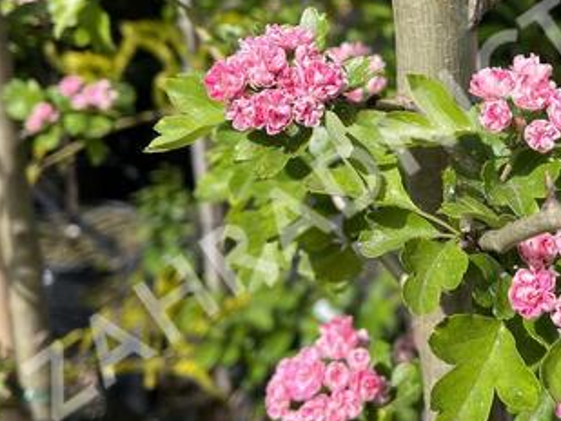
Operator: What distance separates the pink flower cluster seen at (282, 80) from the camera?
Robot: 47.5 cm.
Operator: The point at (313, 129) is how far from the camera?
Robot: 48.6 cm.
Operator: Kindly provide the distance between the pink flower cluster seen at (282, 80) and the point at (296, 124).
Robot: 1.9 cm.
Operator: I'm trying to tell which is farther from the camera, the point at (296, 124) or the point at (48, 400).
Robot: The point at (48, 400).
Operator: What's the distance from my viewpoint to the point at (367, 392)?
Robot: 57.0 cm.
